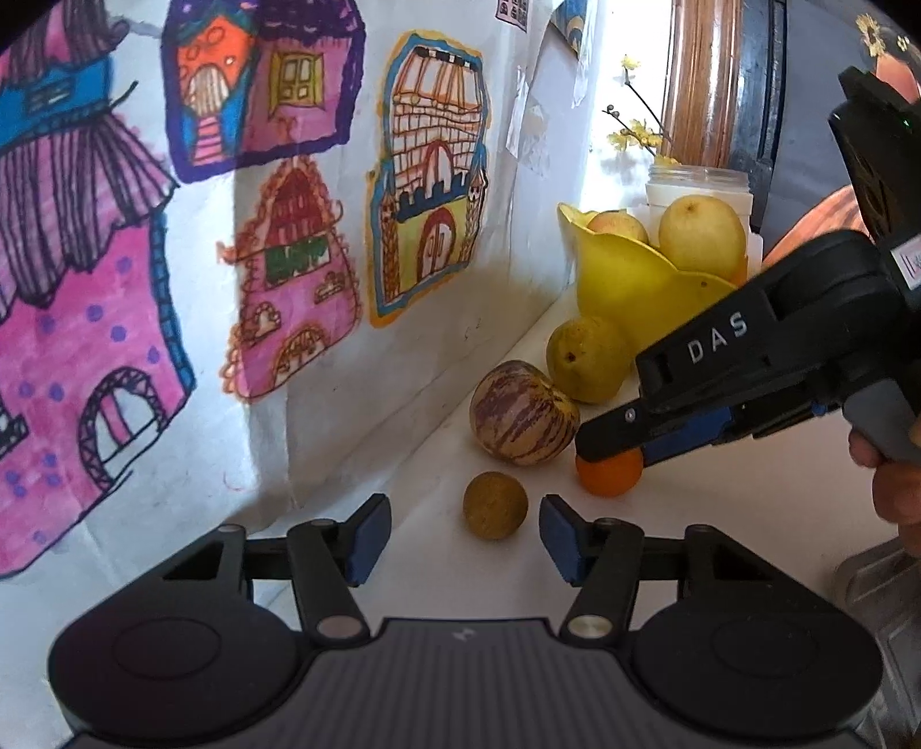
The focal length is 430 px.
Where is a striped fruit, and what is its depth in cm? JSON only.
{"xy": [522, 413], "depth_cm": 18.5}
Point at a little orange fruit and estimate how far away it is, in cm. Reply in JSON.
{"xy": [611, 474], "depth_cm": 18.0}
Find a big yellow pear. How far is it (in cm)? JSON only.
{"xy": [703, 238], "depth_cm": 19.6}
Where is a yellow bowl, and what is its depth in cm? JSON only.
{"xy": [628, 283], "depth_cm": 25.1}
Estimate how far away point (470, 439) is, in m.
0.217
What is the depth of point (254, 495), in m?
0.099
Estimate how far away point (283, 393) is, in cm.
10.0
